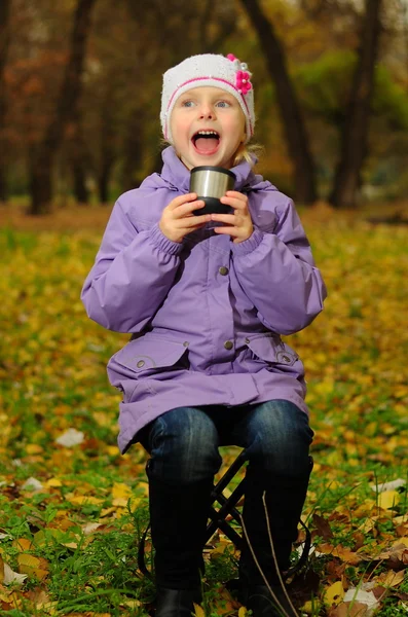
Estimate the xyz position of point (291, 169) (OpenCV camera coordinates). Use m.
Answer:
(2.59, -4.13, 26.23)

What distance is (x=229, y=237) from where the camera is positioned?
106 inches

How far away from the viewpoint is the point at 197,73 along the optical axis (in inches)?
108

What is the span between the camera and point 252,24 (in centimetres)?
1695

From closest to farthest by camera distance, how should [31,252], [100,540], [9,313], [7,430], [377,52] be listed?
1. [100,540]
2. [7,430]
3. [9,313]
4. [31,252]
5. [377,52]

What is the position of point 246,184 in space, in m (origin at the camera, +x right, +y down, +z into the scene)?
(0.13, -0.40, 2.82)

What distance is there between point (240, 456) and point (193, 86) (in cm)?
114

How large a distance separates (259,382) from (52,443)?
2700mm

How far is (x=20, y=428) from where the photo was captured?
506 centimetres

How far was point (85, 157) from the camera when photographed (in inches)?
1271

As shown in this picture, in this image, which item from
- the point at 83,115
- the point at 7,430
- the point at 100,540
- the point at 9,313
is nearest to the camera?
the point at 100,540

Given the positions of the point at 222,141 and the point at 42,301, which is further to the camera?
the point at 42,301

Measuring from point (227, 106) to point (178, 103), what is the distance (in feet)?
0.51

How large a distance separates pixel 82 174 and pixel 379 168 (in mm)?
12094

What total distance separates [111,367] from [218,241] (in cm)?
50

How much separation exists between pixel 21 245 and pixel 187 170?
9.82 meters

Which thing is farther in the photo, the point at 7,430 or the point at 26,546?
the point at 7,430

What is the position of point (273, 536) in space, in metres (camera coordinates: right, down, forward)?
(0.20, 0.65, 2.52)

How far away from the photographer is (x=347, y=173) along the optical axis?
17.2 metres

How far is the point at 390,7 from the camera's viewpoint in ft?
58.9

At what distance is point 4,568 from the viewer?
2762mm

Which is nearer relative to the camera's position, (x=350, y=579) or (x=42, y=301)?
(x=350, y=579)

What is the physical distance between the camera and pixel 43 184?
16562mm
